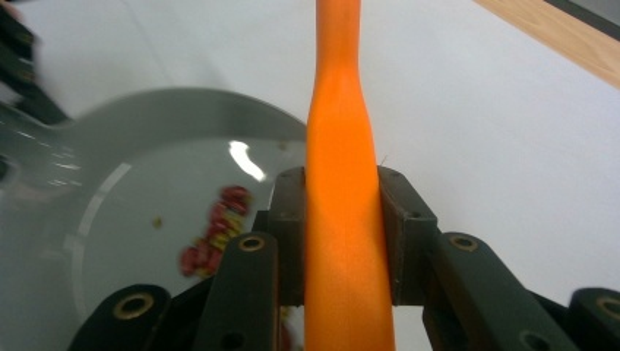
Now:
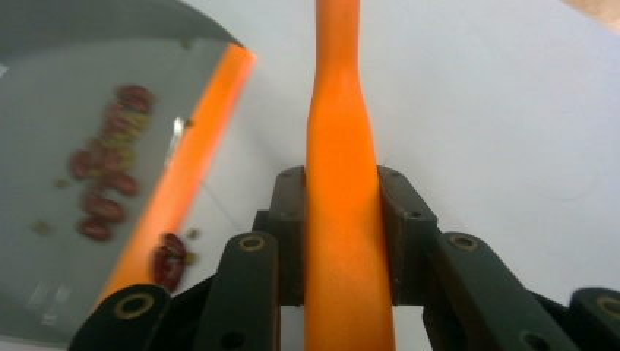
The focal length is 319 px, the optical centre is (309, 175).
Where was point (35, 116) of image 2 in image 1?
[153, 209]
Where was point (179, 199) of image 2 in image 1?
hidden
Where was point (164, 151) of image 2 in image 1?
hidden
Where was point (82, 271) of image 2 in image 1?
out of view
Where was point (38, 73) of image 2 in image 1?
[158, 168]
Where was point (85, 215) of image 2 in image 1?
hidden
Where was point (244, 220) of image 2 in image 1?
hidden
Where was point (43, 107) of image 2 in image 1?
[159, 201]
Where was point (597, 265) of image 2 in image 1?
out of view
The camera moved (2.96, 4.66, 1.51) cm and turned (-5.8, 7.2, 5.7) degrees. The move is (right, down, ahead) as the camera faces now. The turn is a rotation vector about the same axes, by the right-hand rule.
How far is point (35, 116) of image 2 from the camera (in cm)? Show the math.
In image 1: (153, 209)
Lens distortion: small
With the camera's turn undone = (153, 209) rotated by (5.8, -7.2, -5.7) degrees = (104, 196)
Disparity in y = 196 - 116 = 80 px
Pixels from centre = 196 - 175 = 21 px
Depth = (focal length × move down - pixels from centre × move ahead) / disparity = (319 × 4.66 - 21 × 1.51) / 80 = (1486.54 - 31.71) / 80 = 1454.83 / 80 = 18.2 cm
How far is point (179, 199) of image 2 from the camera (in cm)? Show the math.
In image 1: hidden, so can't triangulate
Depth ≈ 16.0 cm
